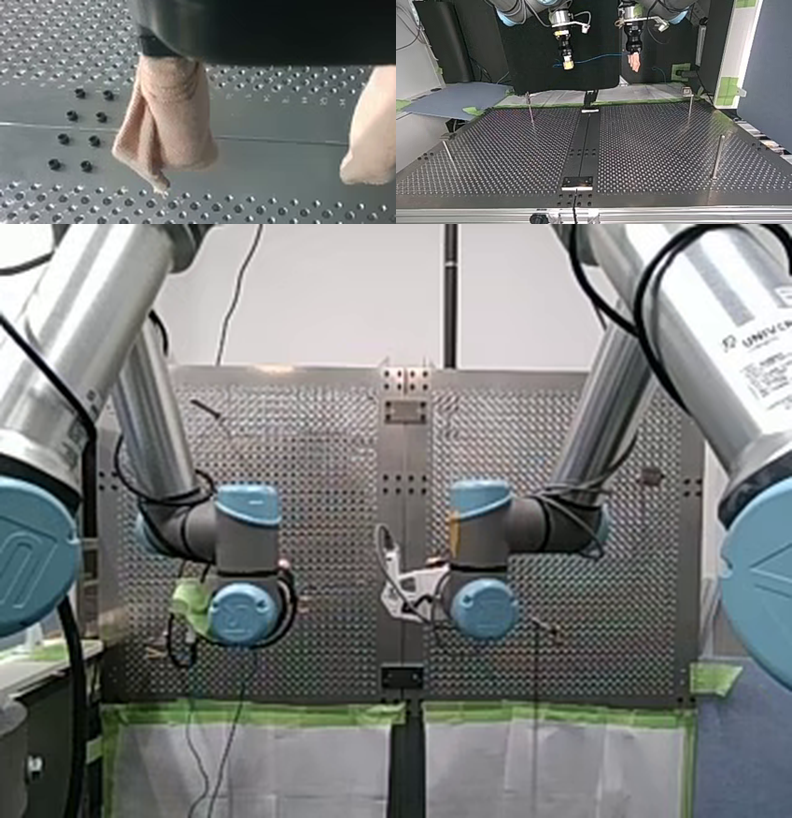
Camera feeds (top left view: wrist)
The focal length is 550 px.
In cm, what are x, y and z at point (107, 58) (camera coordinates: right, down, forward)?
(-10.1, -6.0, 63.5)

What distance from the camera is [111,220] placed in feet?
1.64

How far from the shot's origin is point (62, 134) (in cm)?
56.5

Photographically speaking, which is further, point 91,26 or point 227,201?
point 91,26

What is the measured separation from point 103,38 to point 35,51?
7.7 cm

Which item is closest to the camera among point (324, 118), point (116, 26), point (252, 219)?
point (252, 219)

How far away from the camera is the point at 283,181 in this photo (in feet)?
1.68

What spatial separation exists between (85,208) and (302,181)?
7.91 inches

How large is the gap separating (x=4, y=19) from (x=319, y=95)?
388 mm

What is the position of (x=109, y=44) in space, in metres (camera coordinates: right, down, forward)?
(-0.102, -0.078, 0.650)

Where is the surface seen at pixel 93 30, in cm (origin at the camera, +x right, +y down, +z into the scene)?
(-12.3, -9.7, 66.8)

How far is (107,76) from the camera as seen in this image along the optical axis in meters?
0.62

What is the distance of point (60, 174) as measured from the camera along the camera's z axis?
538mm

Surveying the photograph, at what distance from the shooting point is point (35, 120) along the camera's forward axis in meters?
0.58

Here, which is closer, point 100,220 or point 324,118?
point 100,220

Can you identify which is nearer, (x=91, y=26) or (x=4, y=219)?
(x=4, y=219)

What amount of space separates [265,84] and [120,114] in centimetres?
15.7

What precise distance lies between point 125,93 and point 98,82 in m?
0.04

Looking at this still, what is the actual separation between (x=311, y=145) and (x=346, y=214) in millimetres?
81

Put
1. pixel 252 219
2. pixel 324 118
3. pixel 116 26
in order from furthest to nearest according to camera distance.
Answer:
pixel 116 26
pixel 324 118
pixel 252 219

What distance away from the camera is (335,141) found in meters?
0.54

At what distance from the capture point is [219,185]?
1.695ft

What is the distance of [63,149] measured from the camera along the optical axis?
1.826 feet
